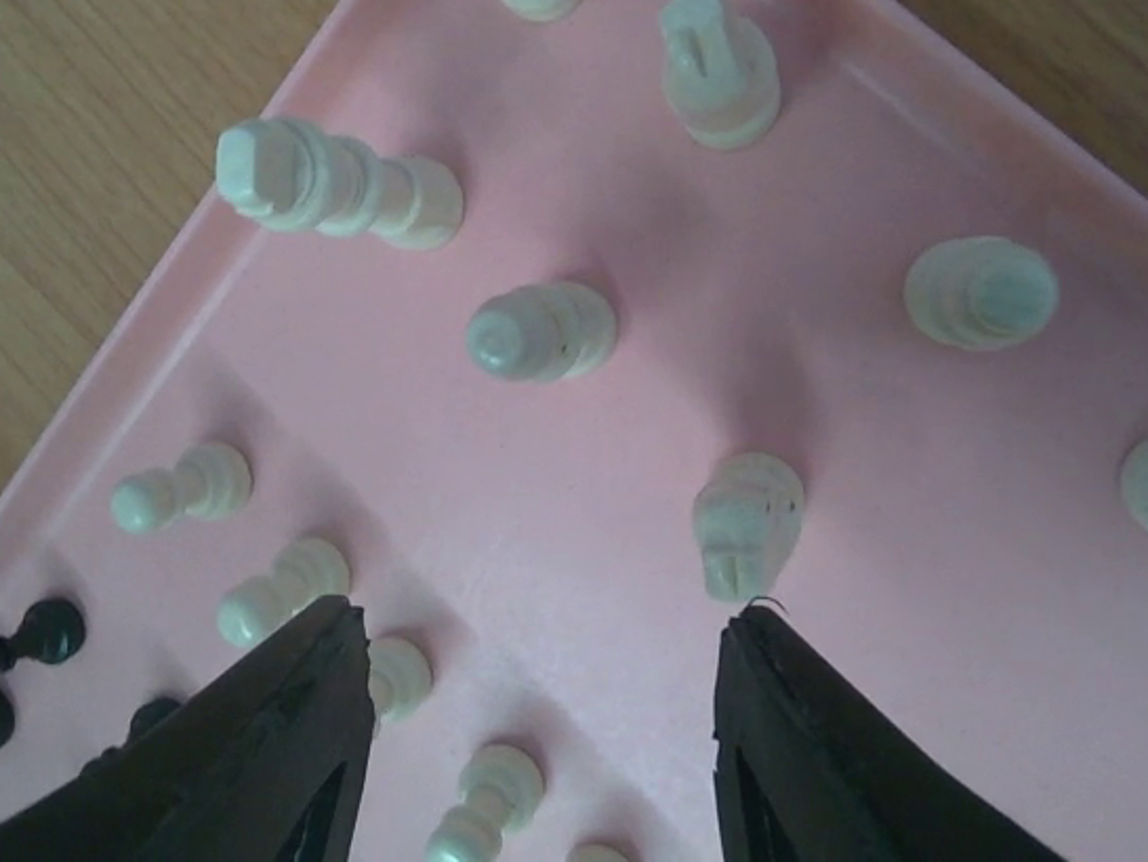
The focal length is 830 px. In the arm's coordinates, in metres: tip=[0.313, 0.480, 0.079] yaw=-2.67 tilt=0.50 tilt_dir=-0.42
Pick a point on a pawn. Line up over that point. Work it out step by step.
Pawn: pixel (207, 484)
Where the gripper would land: (655, 524)
Offset right in the image ≈ -0.091 m
Offset up in the image ≈ 0.003 m
Image right, in the arm's axes = (cos(yaw), sin(yaw)) = (cos(-2.67), sin(-2.67)) = (-0.891, -0.454)
Image up, in the arm's axes = (-sin(yaw), cos(yaw)) = (0.454, -0.891)
Move = offset right × image right + offset up × image up = -0.091 × (-0.891, -0.454) + 0.003 × (0.454, -0.891) = (0.082, 0.039) m
New position = tip + move = (0.313, 0.480) + (0.082, 0.039) = (0.395, 0.519) m
Length of the move = √(0.082² + 0.039²) = 0.091 m
Lined up before moving (within 0.02 m)? 0.091 ≥ 0.02, so no
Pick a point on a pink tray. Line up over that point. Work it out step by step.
Pink tray: pixel (972, 572)
Where the gripper would land: (655, 524)
Offset right in the image ≈ 0.052 m
Offset up in the image ≈ -0.003 m
Image right, in the arm's axes = (cos(yaw), sin(yaw)) = (cos(-2.67), sin(-2.67)) = (-0.891, -0.454)
Image up, in the arm's axes = (-sin(yaw), cos(yaw)) = (0.454, -0.891)
Move = offset right × image right + offset up × image up = 0.052 × (-0.891, -0.454) + (-0.003) × (0.454, -0.891) = (-0.048, -0.021) m
New position = tip + move = (0.313, 0.480) + (-0.048, -0.021) = (0.265, 0.459) m
Length of the move = √((-0.048)² + (-0.021)²) = 0.052 m
Lined up before moving (within 0.02 m)? 0.052 ≥ 0.02, so no
